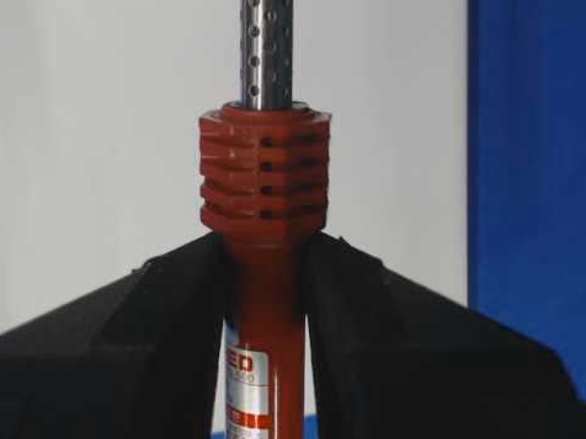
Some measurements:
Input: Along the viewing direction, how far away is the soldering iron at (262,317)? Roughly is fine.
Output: 0.15 m
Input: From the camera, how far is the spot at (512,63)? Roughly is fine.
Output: 0.33 m
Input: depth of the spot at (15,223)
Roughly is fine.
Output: 0.31 m
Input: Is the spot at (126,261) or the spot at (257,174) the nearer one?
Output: The spot at (257,174)
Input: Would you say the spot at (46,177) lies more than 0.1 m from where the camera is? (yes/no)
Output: Yes
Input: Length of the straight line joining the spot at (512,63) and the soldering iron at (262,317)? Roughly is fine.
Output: 0.22 m
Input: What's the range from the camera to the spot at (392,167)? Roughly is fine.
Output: 0.33 m
